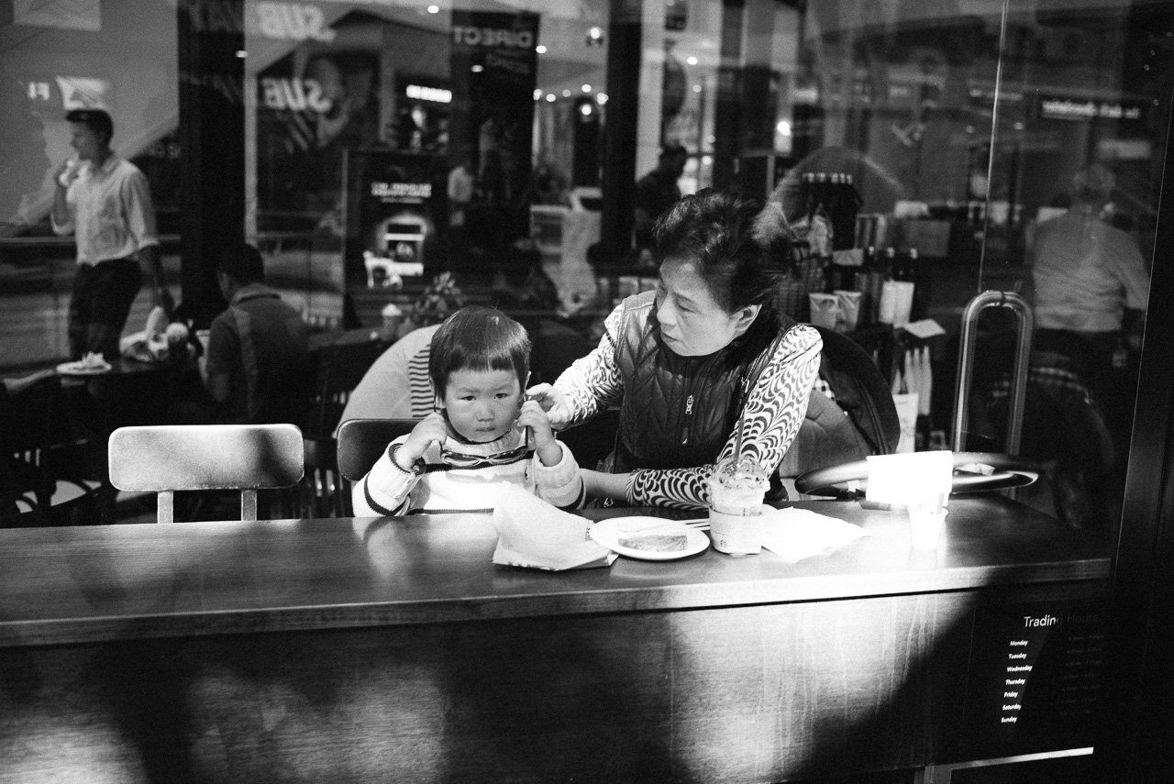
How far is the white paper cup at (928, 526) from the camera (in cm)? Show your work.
Edge pixels: (923, 509), (923, 550)
True size: about 7.5 cm
Apparent size = 550 - 509 = 41 px
Focal length: about 1040 px
Depth = focal length * true size / apparent size = 1040 * 7.5 / 41 = 190.2 cm
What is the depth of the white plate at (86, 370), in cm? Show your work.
Edge pixels: (56, 368), (111, 368)
True size: about 25.0 cm
Apparent size = 111 - 56 = 55 px
Depth = focal length * true size / apparent size = 1040 * 25.0 / 55 = 472.7 cm
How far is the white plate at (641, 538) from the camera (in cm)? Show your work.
Edge pixels: (591, 538), (708, 538)
True size: about 21.5 cm
Apparent size = 708 - 591 = 117 px
Depth = focal length * true size / apparent size = 1040 * 21.5 / 117 = 191.1 cm
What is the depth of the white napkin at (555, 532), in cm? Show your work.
Edge pixels: (497, 542), (617, 555)
True size: about 20.3 cm
Apparent size = sqrt((617 - 497)^2 + (555 - 542)^2) = 121 px
Depth = focal length * true size / apparent size = 1040 * 20.3 / 121 = 174.5 cm
